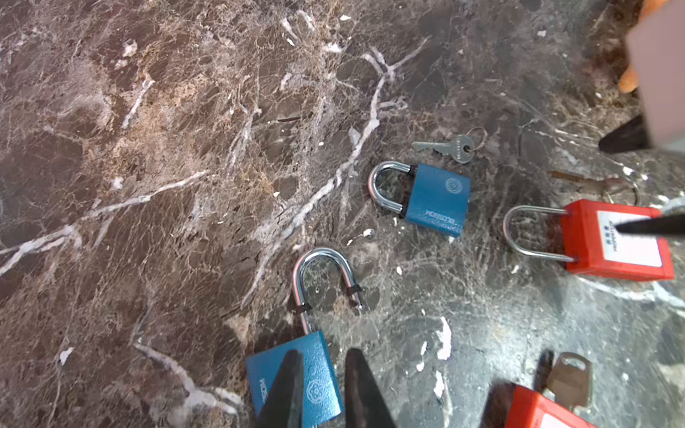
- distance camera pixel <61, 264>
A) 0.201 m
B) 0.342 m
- A)
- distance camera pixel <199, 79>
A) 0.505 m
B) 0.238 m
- B)
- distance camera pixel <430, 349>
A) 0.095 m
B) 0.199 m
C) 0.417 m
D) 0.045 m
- B)
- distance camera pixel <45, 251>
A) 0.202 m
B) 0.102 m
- A)
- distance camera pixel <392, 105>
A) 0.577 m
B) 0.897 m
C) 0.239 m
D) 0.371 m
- C)
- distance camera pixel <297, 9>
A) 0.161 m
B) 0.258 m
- B)
